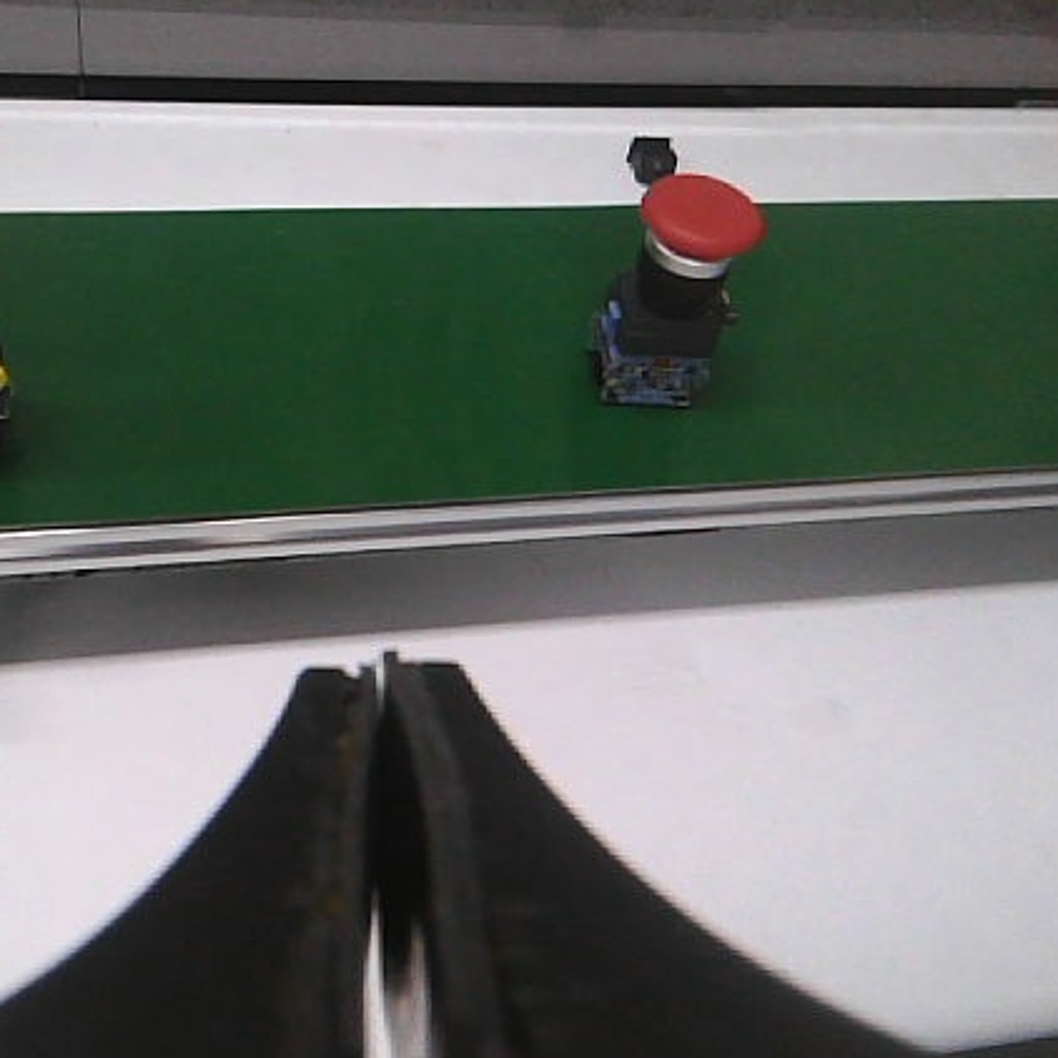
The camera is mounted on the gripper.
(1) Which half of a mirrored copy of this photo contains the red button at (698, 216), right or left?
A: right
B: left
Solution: B
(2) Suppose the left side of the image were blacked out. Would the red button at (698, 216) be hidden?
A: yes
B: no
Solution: B
